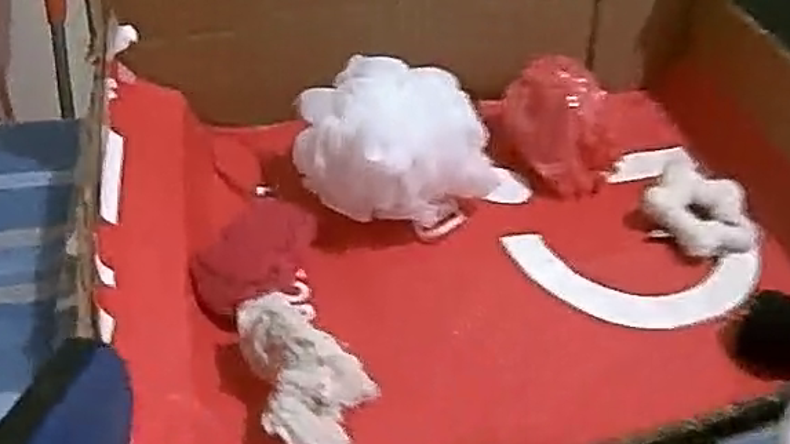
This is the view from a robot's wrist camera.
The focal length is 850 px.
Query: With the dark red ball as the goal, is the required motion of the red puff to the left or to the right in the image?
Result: left
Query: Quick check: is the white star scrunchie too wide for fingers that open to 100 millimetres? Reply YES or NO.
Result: NO
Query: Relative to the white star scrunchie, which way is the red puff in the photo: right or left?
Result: left
